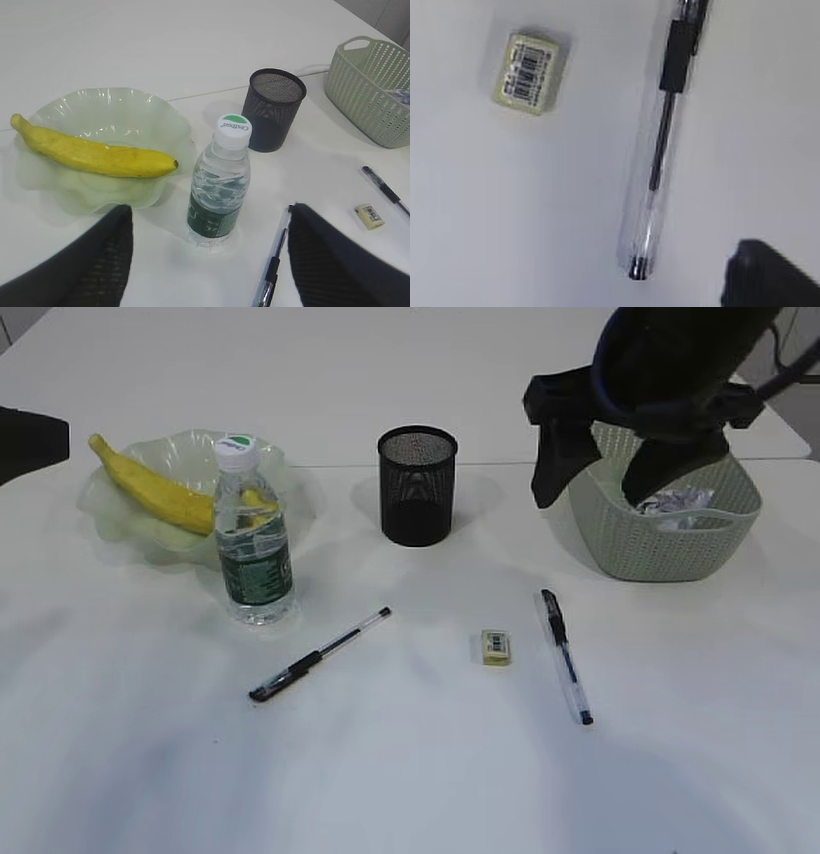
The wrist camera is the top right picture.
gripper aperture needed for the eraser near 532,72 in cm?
2.6 cm
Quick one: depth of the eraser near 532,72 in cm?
29.5 cm
